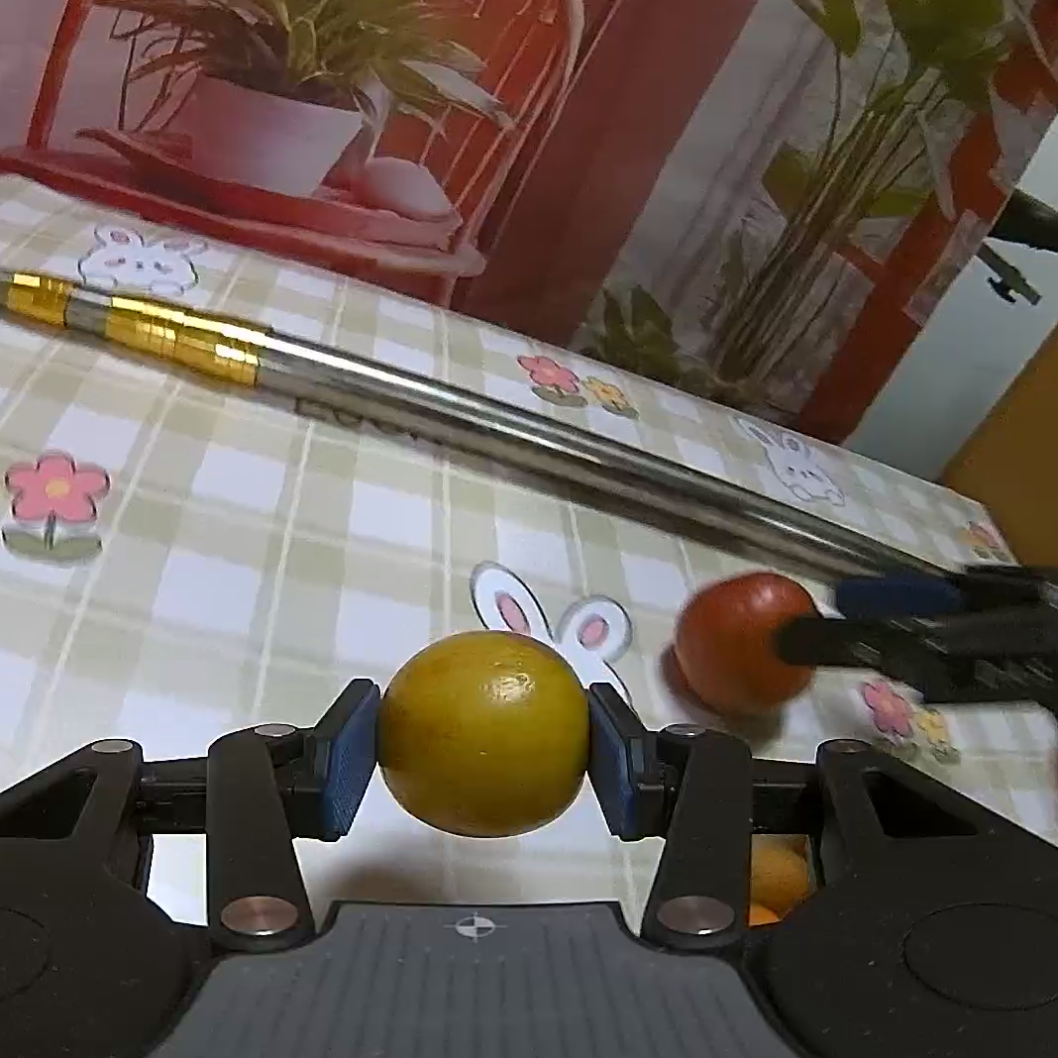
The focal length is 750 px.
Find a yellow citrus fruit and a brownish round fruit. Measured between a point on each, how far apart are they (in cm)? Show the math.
Yellow citrus fruit: pixel (482, 729), depth ≈ 12.9 cm
Brownish round fruit: pixel (730, 667), depth ≈ 28.4 cm
Difference across the image ≈ 10.3 cm
Depth difference = 28.4 − 12.9 = 15.5 cm
Distance = √(difference across the image² + depth difference²) = √(10.3² + 15.5²) = 18.6 cm
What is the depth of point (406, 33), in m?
0.483
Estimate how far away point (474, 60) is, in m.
0.508
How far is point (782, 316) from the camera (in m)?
0.707
